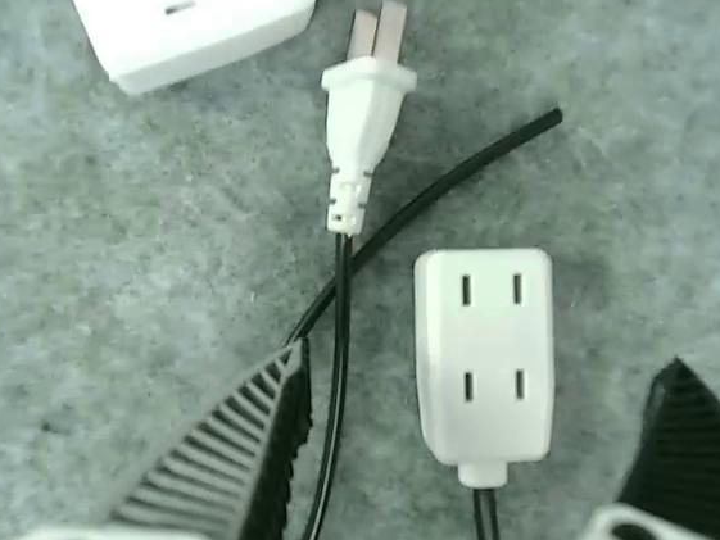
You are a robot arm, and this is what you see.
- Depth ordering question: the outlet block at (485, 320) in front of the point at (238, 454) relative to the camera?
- No.
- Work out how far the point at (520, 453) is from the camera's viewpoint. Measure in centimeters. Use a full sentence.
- The camera sees the point at (520, 453) at a depth of 13 cm.
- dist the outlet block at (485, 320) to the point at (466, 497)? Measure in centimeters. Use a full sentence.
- In the real scene, the outlet block at (485, 320) and the point at (466, 497) are separated by 6 cm, point to point.
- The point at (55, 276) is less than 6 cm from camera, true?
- No.
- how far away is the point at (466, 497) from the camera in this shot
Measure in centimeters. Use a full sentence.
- The point at (466, 497) is at a depth of 16 cm.
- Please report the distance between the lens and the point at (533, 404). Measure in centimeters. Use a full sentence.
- The point at (533, 404) is at a depth of 13 cm.
